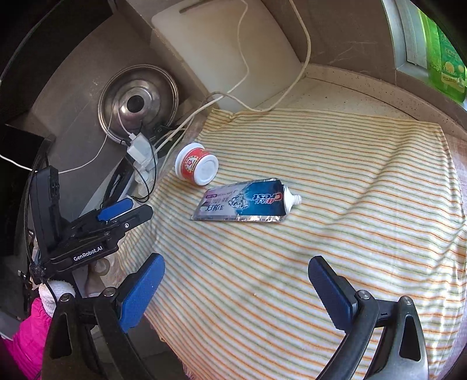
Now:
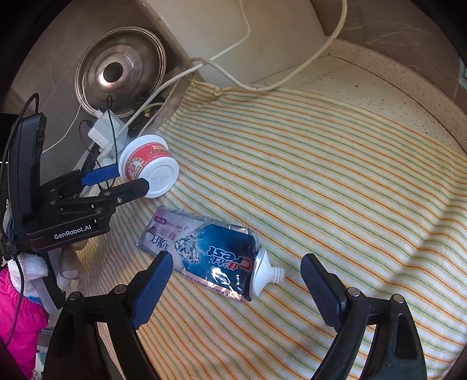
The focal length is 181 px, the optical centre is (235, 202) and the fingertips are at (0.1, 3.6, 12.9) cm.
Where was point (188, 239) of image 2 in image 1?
[238, 196]
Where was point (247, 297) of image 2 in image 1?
[284, 214]
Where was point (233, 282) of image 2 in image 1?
[272, 210]
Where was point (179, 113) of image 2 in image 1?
[203, 133]
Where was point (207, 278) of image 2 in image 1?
[255, 214]
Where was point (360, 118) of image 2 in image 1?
[329, 117]
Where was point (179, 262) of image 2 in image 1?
[234, 212]
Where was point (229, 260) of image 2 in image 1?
[267, 198]
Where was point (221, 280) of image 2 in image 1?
[264, 212]
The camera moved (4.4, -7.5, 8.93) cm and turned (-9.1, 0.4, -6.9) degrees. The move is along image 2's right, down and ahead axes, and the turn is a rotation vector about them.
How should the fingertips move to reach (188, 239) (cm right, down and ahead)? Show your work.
Match in image 1: (238, 196)
Lens distortion: small
Corrected for the turn = (238, 196) rotated by (9.1, -0.4, 6.9) degrees = (239, 167)
Shift in y = 167 − 239 = -72 px
Pixels from centre = 167 − 202 = -35 px
Depth = (focal length × move down − pixels from centre × move ahead) / shift = (181 × (-7.5) − (-35) × 8.93) / (-72) = (-1357.5 − (-312.55)) / (-72) = -1044.95 / (-72) = 14.5 cm
Right of the camera ≈ -3.9 cm
Down from the camera ≈ 3.1 cm
From the fingertips = (right, down, depth) − fingertips = (-3.9, 3.1, 14.5) − (0.1, 3.6, 12.9) = (-4.0, -0.5, 1.6) cm
Is that point where the fingertips would close? no
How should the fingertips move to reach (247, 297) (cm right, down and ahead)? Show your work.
Match in image 1: (284, 214)
Lens distortion: too large to triangulate
Depth by eye ≈ 11.0 cm
Right of the camera ≈ 0.8 cm
Down from the camera ≈ 6.4 cm
From the fingertips = (right, down, depth) − fingertips = (0.8, 6.4, 11.0) − (0.1, 3.6, 12.9) = (0.7, 2.8, -1.9) cm
Is that point where the fingertips would close? no
